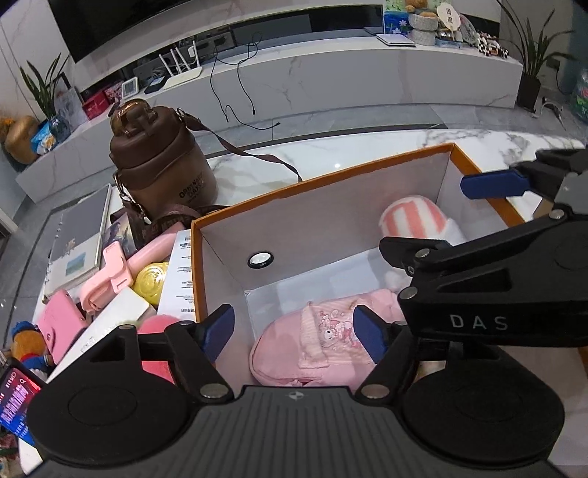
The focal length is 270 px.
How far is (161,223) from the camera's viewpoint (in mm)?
300

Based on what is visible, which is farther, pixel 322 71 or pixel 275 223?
pixel 322 71

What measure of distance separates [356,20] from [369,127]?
2.122 feet

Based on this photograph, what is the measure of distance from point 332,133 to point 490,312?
1.14 metres

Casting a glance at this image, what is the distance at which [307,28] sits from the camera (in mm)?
1072

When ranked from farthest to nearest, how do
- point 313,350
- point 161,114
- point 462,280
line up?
1. point 161,114
2. point 313,350
3. point 462,280

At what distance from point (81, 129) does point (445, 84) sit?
199.7cm

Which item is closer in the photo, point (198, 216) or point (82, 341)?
point (82, 341)

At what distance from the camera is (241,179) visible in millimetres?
374

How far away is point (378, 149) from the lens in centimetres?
36.6

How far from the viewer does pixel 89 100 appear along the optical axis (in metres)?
1.10

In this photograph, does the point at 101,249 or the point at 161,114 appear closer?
the point at 161,114

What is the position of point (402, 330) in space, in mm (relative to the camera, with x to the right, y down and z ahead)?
(40, 32, 95)

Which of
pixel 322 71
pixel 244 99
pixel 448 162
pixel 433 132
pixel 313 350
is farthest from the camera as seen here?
pixel 244 99

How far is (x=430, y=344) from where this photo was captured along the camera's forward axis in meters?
0.08

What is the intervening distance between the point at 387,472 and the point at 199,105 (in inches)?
53.85

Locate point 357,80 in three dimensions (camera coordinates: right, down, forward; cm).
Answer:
(27.8, -74.7, 106.0)

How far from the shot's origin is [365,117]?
3.679 ft

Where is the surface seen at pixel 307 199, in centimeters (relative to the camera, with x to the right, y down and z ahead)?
(0.8, -3.3, 19.2)

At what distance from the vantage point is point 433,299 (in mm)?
78

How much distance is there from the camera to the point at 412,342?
0.277 feet

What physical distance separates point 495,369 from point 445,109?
1438 mm

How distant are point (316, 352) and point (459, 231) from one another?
0.459ft
